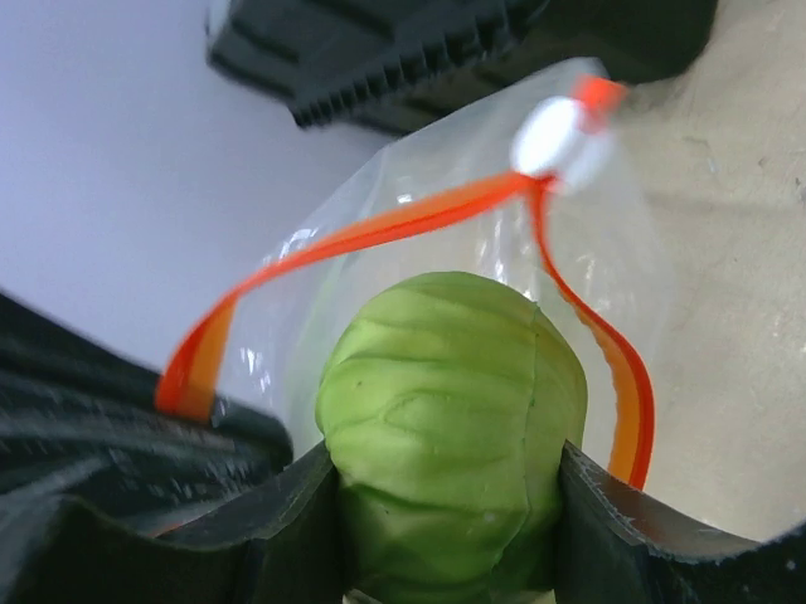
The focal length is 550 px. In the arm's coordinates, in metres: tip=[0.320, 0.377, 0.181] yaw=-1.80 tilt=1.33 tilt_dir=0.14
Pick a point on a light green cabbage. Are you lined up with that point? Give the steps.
Light green cabbage: at (451, 399)
Going straight down, the gripper lands at: (450, 443)
Offset right in the picture: about 0.036 m
Offset up in the picture: about 0.001 m
Picture right, in the arm's axes = (cos(yaw), sin(yaw)) = (cos(-1.80), sin(-1.80)) = (-0.227, -0.974)
Picture up, in the arm's axes = (-sin(yaw), cos(yaw)) = (0.974, -0.227)
Move = offset right * picture right + offset up * picture up = 0.036 * (-0.227, -0.974) + 0.001 * (0.974, -0.227) = (-0.007, -0.035) m
Goal = tip + move = (0.320, 0.377) + (-0.007, -0.035) = (0.313, 0.342) m
Length of the move = sqrt((-0.007)^2 + (-0.035)^2) = 0.036 m
Lined up (within 0.02 m)? 0.036 >= 0.02, so no
